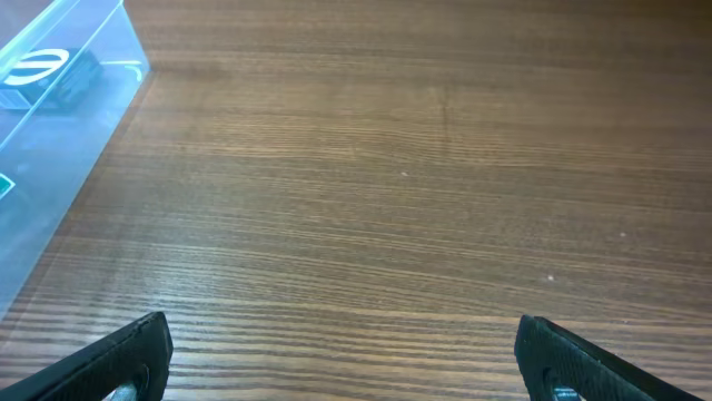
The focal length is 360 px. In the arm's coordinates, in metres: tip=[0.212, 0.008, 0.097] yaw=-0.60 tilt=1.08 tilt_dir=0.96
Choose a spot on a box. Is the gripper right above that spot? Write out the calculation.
Box: pixel (75, 67)
Going straight down, the gripper lands at: (350, 400)
Offset right in the image ≈ -0.199 m
Offset up in the image ≈ 0.199 m
Image right, in the arm's axes = (cos(yaw), sin(yaw)) = (cos(-0.60), sin(-0.60)) = (0.825, -0.565)
Image up, in the arm's axes = (-sin(yaw), cos(yaw)) = (0.565, 0.825)
Move = offset right · image right + offset up · image up = -0.199 · (0.825, -0.565) + 0.199 · (0.565, 0.825) = (-0.052, 0.277) m
New position = tip + move = (0.212, 0.008) + (-0.052, 0.277) = (0.160, 0.285) m
Length of the move = √((-0.052)² + 0.277²) = 0.282 m
Lined up (within 0.02 m)? 0.282 ≥ 0.02, so no
